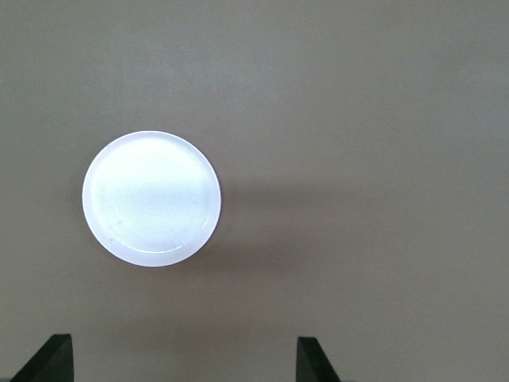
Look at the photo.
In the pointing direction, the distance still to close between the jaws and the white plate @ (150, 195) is 36.4 cm.
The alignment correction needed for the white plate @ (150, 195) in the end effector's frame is 7.2 cm left and 3.4 cm up.
